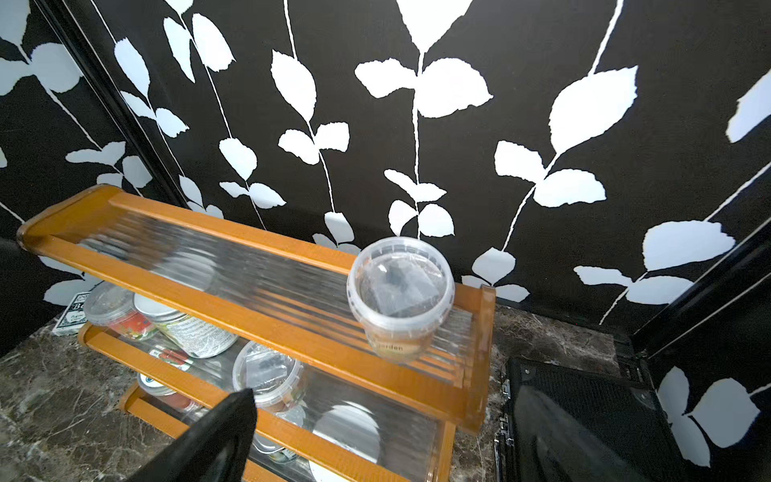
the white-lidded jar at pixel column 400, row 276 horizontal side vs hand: right
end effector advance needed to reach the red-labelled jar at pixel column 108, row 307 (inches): 8
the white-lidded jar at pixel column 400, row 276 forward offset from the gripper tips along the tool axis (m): 0.09
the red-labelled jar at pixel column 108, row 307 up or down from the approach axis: down
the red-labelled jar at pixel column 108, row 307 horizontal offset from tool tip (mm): left: 342
